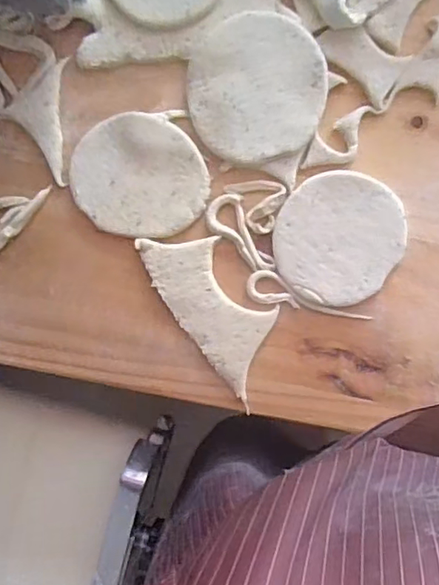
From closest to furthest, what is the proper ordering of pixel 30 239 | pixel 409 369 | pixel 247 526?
pixel 247 526
pixel 409 369
pixel 30 239

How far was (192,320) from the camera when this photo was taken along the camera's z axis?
1.574 feet

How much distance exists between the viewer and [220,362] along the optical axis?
476 millimetres

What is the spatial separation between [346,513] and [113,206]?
330 millimetres

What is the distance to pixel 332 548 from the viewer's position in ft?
0.744

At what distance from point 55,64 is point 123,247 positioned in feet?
0.524

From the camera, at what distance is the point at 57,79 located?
50.4 cm

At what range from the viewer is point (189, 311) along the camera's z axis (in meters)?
0.480

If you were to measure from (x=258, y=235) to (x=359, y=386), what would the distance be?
157 millimetres

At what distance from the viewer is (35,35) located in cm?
50.8

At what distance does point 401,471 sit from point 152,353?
25.5 centimetres

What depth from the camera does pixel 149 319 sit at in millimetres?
488

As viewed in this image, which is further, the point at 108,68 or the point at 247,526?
the point at 108,68

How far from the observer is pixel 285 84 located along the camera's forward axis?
0.465m

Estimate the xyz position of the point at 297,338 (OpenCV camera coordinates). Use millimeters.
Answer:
(69, 41, 474)

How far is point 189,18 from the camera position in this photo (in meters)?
0.479

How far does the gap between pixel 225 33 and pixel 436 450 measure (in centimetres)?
37.4

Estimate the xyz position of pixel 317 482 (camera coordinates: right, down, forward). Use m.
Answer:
(0.049, 0.095, 0.260)

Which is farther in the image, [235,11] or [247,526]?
[235,11]

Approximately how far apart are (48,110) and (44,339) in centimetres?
19.4

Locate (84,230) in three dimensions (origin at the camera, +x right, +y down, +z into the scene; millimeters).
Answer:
(-114, -50, 497)

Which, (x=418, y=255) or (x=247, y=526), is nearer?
(x=247, y=526)

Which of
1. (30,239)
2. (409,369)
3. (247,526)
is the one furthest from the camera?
(30,239)
